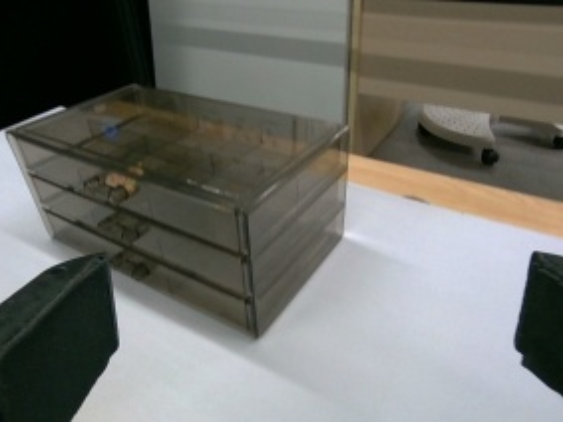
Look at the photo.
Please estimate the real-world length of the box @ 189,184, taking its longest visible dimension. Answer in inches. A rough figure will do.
10 inches.
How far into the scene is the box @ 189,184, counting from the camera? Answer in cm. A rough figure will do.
The depth is 26 centimeters.
